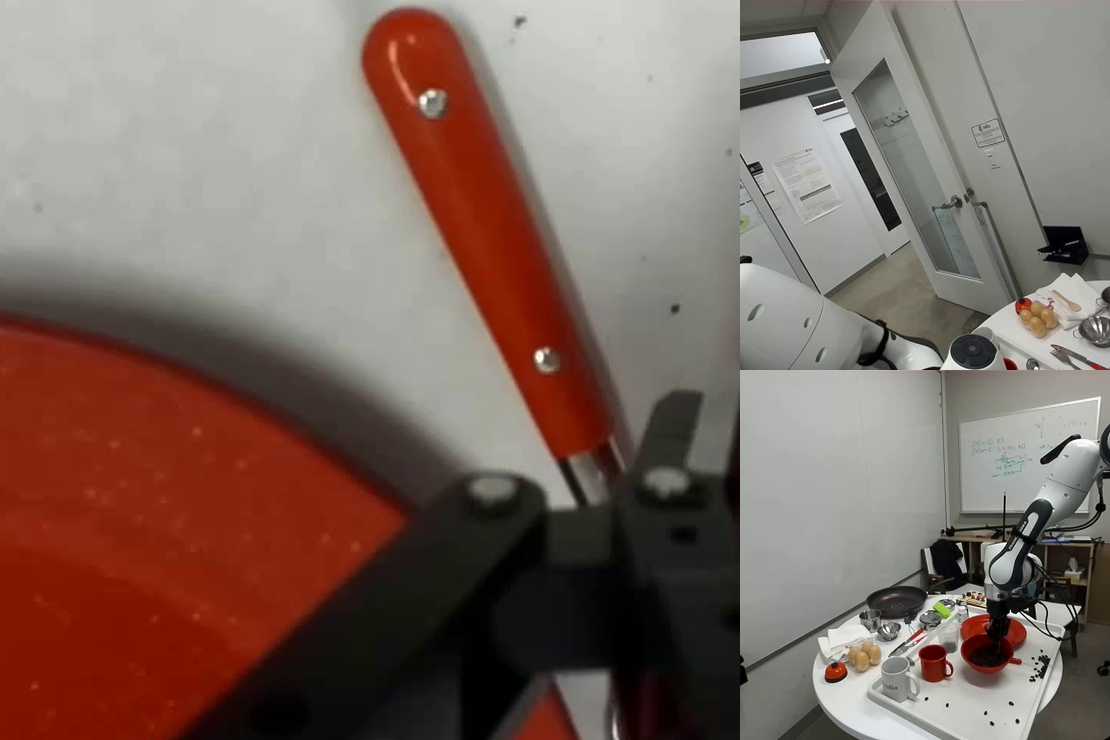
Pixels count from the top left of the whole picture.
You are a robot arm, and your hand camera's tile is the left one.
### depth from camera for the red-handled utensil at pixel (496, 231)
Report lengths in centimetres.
19.6

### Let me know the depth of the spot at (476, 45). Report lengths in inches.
7.8

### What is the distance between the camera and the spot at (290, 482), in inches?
7.7

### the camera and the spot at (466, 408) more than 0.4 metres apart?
No.

